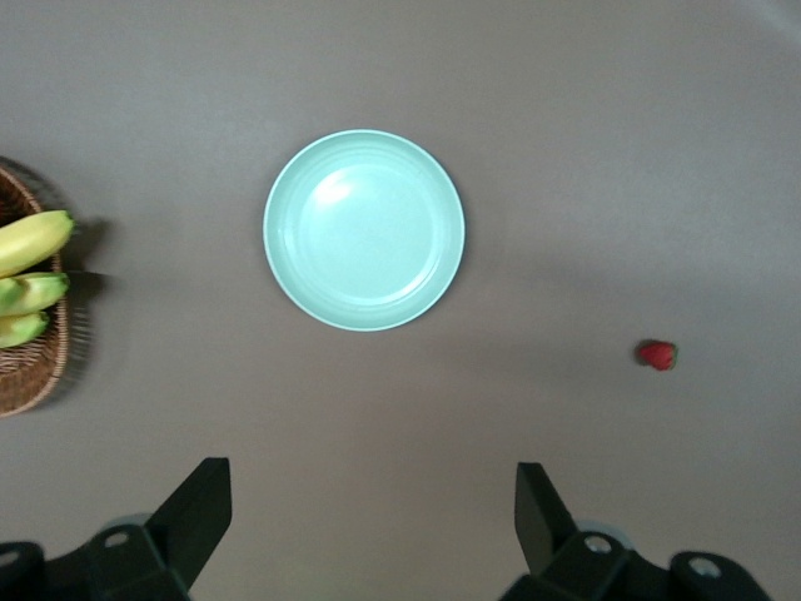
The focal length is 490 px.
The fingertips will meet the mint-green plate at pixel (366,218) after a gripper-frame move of 3 cm to the left, 12 cm up and 35 cm forward.
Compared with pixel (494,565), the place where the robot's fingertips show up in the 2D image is higher.
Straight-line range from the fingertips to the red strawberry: 45 cm.
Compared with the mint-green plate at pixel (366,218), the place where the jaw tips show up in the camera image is lower.
